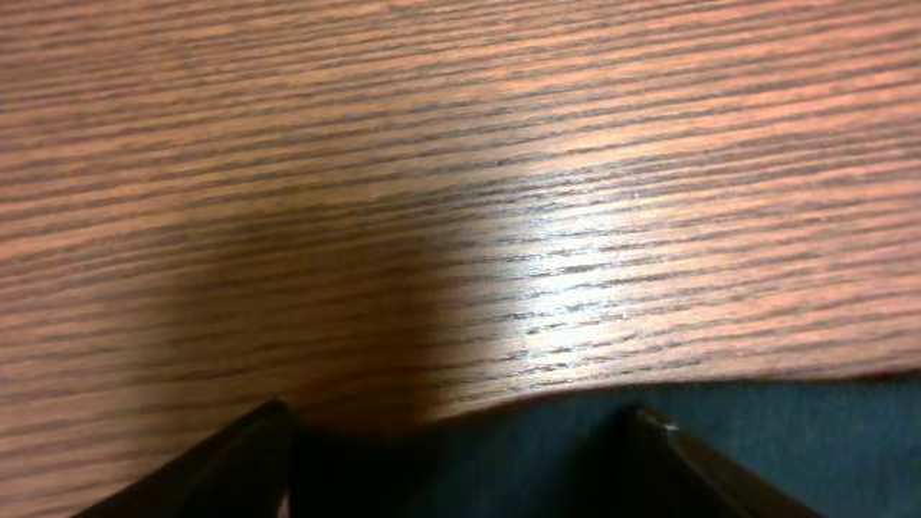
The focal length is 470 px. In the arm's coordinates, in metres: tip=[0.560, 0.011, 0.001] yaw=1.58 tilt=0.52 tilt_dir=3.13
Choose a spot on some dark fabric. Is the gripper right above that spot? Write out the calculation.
Dark fabric: at (826, 438)
Spot straight below the gripper: (457, 419)
Error right in the image ≈ 0.079 m
Error up in the image ≈ -0.003 m
Image right, in the arm's axes = (cos(yaw), sin(yaw)) = (cos(1.58), sin(1.58)) = (-0.009, 1.000)
Image up, in the arm's axes = (-sin(yaw), cos(yaw)) = (-1.000, -0.009)
Move = error right * image right + error up * image up = 0.079 * (-0.009, 1.000) + (-0.003) * (-1.000, -0.009) = (0.002, 0.079) m
Goal = tip + move = (0.560, 0.011) + (0.002, 0.079) = (0.562, 0.090) m
Length of the move = sqrt(0.002^2 + 0.079^2) = 0.079 m
Lined up (within 0.02 m)? 0.079 >= 0.02, so no
